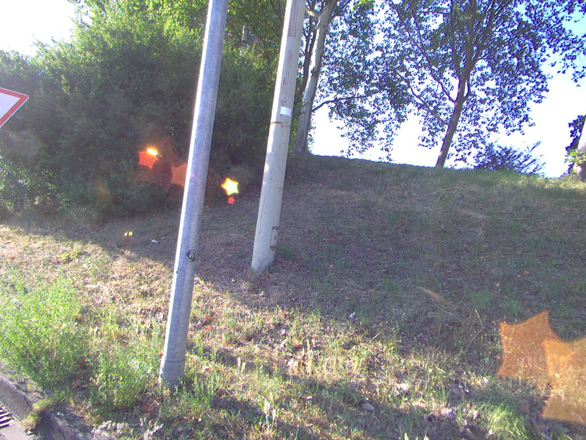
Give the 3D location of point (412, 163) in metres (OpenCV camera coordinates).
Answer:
(4.21, -1.90, 12.89)

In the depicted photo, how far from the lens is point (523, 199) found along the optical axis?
884 cm

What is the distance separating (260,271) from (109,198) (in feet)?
15.9

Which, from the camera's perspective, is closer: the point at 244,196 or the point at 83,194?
the point at 83,194

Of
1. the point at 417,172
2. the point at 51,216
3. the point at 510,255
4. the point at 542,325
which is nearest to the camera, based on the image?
the point at 542,325

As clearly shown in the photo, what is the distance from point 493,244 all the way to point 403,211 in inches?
82.5

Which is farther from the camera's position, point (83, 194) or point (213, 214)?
point (213, 214)

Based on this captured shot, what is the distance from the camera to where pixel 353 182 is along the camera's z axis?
11.3 m

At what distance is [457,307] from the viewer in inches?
180

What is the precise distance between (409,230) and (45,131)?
8.72m

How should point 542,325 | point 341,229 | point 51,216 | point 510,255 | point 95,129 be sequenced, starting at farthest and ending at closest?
point 51,216, point 95,129, point 341,229, point 510,255, point 542,325

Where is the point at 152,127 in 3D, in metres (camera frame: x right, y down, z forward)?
(-3.41, -2.14, 8.71)

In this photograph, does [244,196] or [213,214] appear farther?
[244,196]

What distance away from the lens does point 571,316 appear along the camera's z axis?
4.35m

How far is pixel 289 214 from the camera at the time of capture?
8648mm

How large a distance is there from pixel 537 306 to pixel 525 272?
1199 mm

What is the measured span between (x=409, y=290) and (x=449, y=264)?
1.27m

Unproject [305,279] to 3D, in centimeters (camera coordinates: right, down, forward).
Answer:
(19, 86, 538)

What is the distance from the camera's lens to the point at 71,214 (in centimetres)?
855

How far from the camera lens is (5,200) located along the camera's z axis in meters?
9.51

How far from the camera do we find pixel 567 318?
429cm

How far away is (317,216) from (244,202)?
2.25 metres

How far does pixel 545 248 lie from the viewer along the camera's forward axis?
6.58m
